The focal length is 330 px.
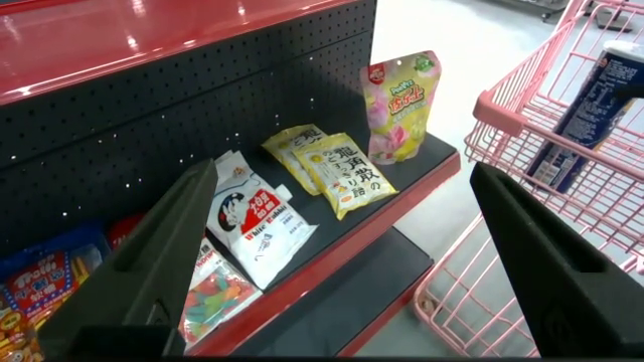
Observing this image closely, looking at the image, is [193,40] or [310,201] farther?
[310,201]

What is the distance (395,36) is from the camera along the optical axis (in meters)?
2.30

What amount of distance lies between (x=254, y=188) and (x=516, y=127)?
40.3 cm

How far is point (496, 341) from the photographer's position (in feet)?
2.69

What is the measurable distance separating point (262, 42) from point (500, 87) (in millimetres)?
405

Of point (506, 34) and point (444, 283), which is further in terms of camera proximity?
point (506, 34)

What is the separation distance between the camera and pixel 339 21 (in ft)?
2.23

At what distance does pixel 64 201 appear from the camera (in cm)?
51.0

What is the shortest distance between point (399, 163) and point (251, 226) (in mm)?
328

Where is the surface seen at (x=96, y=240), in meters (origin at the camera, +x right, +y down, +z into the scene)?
(-0.352, 0.078, 0.515)

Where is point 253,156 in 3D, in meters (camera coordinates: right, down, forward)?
(-0.142, -0.070, 0.683)

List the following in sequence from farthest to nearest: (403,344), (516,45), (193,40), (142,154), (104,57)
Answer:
1. (516,45)
2. (403,344)
3. (142,154)
4. (193,40)
5. (104,57)

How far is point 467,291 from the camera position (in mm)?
927

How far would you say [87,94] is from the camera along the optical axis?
18.13 inches

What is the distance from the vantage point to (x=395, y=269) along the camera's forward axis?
0.91 meters

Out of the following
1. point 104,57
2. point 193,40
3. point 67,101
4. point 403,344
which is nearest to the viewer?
point 104,57

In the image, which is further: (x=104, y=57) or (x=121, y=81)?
(x=121, y=81)

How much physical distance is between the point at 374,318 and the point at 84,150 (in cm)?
70.2

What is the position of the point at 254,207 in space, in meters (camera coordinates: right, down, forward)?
(-0.111, 0.028, 0.541)

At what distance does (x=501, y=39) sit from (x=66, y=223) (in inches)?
105.91

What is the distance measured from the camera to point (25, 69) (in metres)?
0.16

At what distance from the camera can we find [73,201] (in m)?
0.52

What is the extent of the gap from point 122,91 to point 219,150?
200mm
